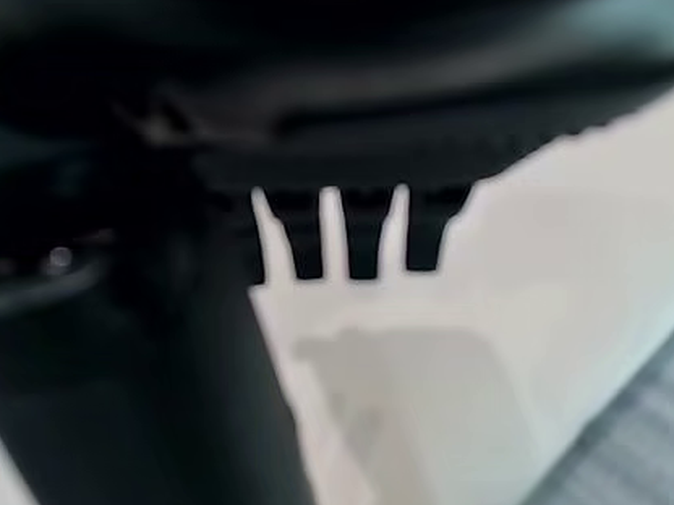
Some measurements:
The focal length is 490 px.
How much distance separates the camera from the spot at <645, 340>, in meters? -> 0.248 meters
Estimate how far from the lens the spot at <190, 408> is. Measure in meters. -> 0.069 meters
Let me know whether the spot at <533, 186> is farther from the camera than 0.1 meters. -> Yes
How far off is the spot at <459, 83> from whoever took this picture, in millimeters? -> 55 millimeters
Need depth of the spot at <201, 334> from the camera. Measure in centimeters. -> 6.7 centimeters
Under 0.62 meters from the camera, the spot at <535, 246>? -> Yes
